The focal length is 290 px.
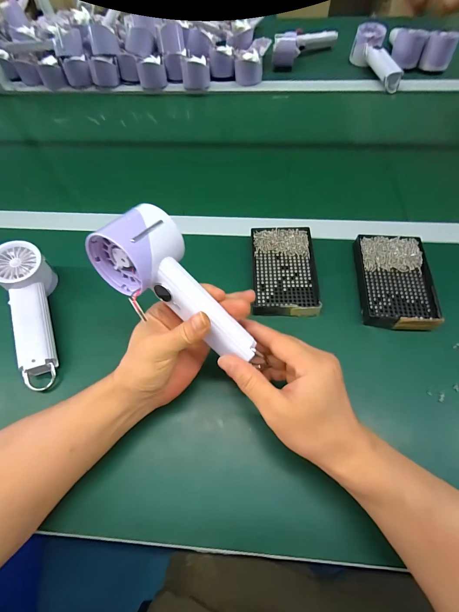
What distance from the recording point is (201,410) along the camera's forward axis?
1.121 feet

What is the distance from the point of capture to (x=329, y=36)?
2.478 ft

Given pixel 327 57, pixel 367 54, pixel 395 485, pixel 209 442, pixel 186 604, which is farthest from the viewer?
pixel 327 57

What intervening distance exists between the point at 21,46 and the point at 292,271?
0.86m

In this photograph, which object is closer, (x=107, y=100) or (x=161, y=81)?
(x=161, y=81)

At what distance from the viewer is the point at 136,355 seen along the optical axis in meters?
0.28

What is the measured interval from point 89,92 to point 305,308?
2.624 ft

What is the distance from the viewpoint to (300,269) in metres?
0.42

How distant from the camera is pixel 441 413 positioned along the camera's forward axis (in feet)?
1.11

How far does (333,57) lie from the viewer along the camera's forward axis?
76.9cm

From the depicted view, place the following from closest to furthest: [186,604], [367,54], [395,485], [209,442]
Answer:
1. [395,485]
2. [209,442]
3. [186,604]
4. [367,54]

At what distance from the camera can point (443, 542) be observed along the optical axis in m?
0.22

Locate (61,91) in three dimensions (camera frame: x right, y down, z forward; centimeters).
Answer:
(-41.1, -52.6, 72.2)

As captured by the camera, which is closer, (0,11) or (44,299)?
(44,299)

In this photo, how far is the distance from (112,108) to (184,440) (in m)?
0.88

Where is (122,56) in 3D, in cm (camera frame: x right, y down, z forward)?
(-25.0, -58.6, 69.0)

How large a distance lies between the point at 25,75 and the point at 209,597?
111.2 centimetres

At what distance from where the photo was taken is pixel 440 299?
38.4 centimetres

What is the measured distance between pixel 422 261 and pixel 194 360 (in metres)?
0.34

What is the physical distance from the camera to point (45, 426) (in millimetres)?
274

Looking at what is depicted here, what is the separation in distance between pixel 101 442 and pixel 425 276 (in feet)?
1.45

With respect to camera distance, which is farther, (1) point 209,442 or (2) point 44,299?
(2) point 44,299

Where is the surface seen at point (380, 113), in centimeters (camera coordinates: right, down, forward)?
(35.5, -45.2, 69.1)
